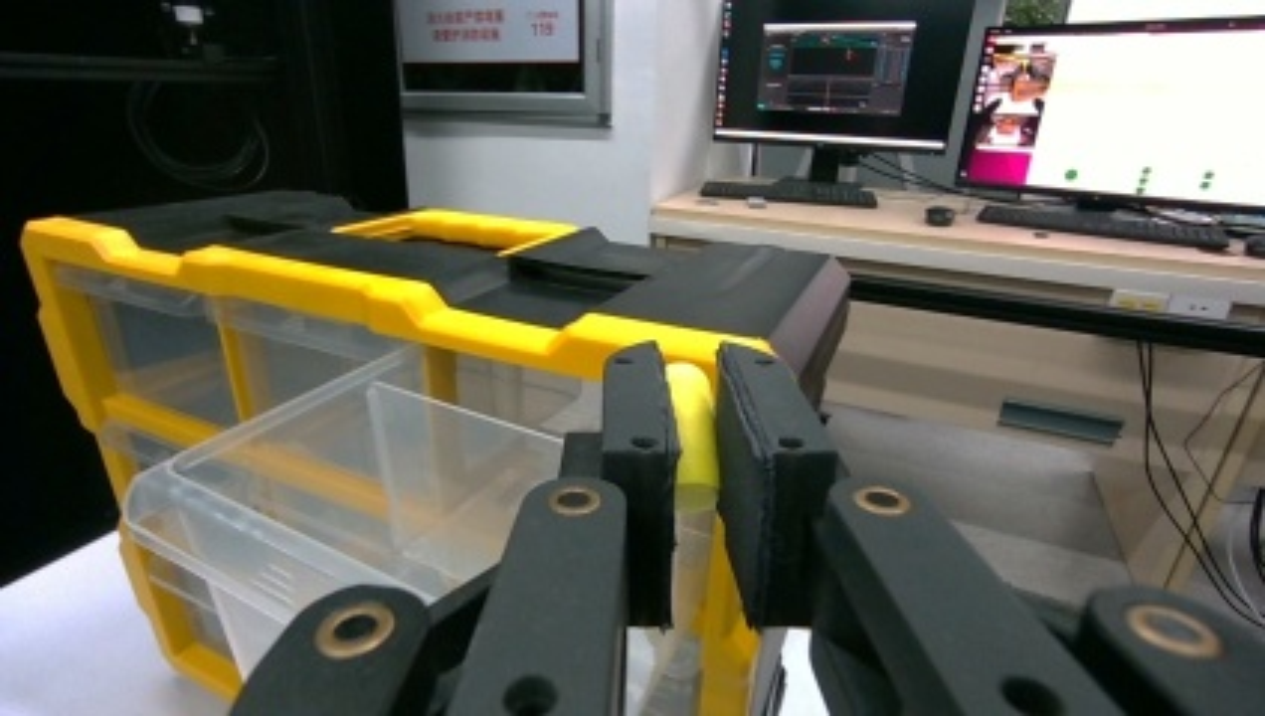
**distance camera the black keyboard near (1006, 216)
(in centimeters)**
139.4 cm, roughly.

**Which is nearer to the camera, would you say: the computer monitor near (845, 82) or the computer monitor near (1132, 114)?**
The computer monitor near (1132, 114) is the nearer one.

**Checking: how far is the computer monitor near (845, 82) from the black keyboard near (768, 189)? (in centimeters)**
~31.0 cm

